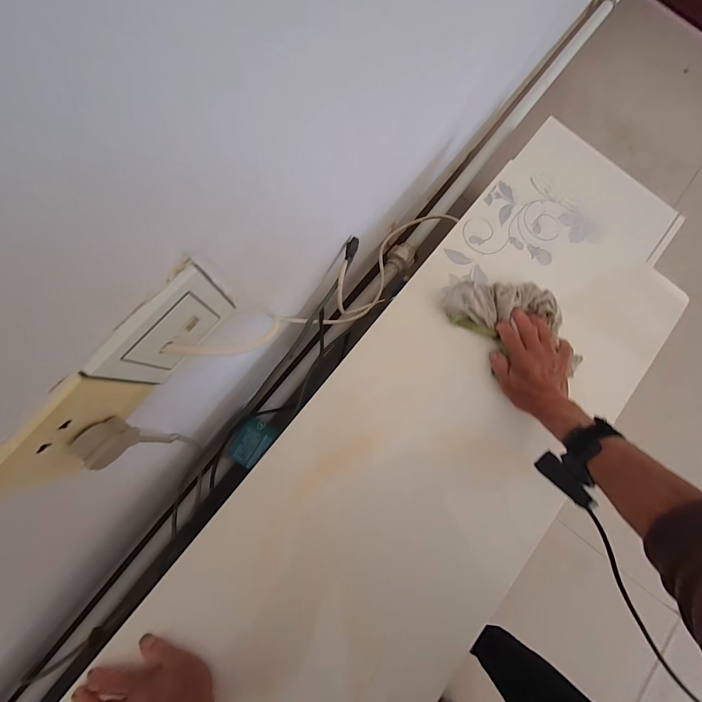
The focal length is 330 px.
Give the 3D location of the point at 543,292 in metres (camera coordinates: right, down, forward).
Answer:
(0.284, -0.087, 0.492)

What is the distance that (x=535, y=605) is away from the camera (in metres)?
0.80

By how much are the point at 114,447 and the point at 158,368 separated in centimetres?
5.8

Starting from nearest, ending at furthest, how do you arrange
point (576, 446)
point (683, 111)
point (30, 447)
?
point (30, 447), point (576, 446), point (683, 111)

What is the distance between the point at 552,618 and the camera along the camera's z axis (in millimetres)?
770

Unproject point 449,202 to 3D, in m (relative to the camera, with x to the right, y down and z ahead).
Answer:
(0.231, -0.347, 0.778)

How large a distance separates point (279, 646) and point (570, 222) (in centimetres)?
78.6

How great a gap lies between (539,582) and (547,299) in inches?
29.02

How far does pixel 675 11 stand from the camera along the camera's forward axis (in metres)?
1.12

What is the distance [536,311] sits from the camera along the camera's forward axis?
1.624 feet

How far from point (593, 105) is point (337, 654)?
1.66 m

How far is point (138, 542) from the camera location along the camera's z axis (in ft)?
2.03

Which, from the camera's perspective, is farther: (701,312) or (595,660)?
(701,312)

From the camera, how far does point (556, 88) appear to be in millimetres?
1121

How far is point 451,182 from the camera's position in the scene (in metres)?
0.79

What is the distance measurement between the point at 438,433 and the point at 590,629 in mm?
610

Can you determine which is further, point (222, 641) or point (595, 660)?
point (595, 660)

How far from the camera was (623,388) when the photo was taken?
509 millimetres

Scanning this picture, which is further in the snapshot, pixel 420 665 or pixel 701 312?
pixel 701 312

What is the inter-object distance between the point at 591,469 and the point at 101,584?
0.80 meters

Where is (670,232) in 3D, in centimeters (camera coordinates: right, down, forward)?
(68.1, -25.3, 70.6)

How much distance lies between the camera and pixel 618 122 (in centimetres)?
112.7

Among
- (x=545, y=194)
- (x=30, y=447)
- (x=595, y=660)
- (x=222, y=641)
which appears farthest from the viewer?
(x=595, y=660)
